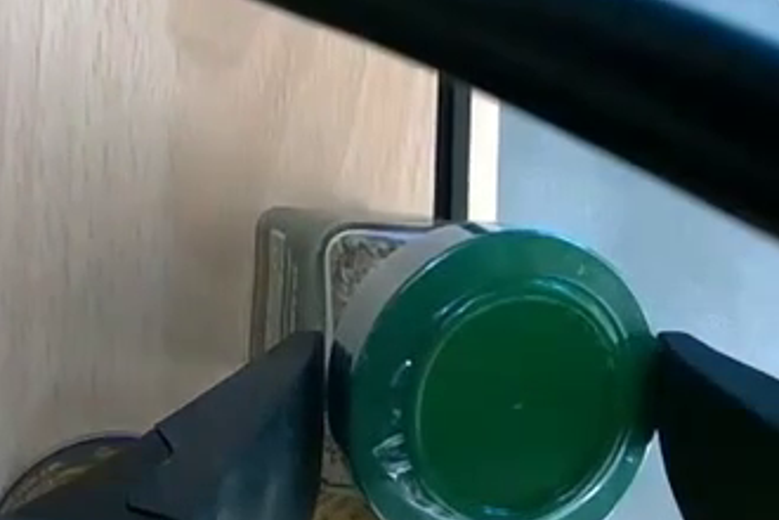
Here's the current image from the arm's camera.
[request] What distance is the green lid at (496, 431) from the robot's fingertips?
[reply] 0.6 inches
